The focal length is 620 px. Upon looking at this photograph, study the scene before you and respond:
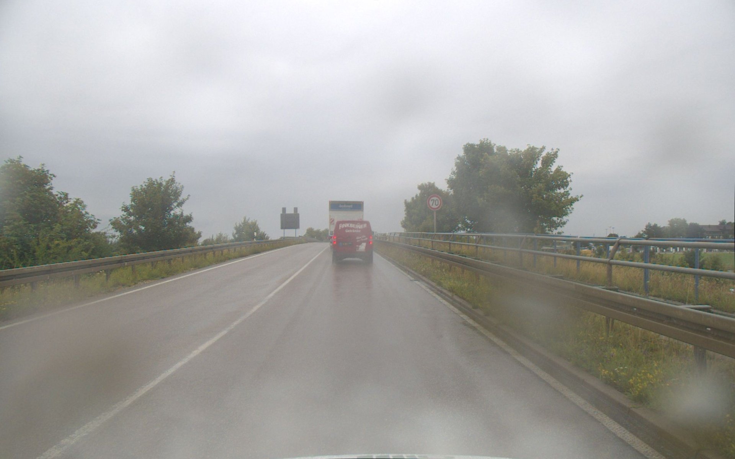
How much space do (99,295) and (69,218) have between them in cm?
908

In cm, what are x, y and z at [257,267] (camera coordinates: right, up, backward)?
(-459, -159, -2449)

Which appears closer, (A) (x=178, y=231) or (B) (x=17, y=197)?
(B) (x=17, y=197)

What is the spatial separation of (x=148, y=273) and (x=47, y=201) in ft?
15.8

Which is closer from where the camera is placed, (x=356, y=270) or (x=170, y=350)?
(x=170, y=350)

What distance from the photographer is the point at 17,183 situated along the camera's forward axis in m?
20.8

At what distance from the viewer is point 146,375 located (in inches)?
252

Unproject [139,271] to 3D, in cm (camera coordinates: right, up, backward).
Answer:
(-735, -136, -1937)

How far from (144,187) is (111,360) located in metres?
32.3

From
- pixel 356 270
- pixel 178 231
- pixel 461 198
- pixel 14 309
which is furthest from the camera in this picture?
pixel 461 198

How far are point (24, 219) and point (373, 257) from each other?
13392mm

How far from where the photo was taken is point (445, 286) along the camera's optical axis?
15.6 m

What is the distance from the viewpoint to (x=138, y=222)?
35.8 m

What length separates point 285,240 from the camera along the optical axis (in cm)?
6163

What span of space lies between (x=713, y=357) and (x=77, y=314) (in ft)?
32.3

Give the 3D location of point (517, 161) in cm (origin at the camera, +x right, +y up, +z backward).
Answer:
(760, 322, -3258)

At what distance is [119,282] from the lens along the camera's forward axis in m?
17.3

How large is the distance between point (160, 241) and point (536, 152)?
21549 mm

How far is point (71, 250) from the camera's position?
20.4m

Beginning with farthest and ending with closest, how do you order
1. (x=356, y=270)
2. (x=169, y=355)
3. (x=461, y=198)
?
(x=461, y=198), (x=356, y=270), (x=169, y=355)

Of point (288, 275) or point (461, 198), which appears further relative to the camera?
point (461, 198)

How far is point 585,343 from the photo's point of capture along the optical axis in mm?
7395

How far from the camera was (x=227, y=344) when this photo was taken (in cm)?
821
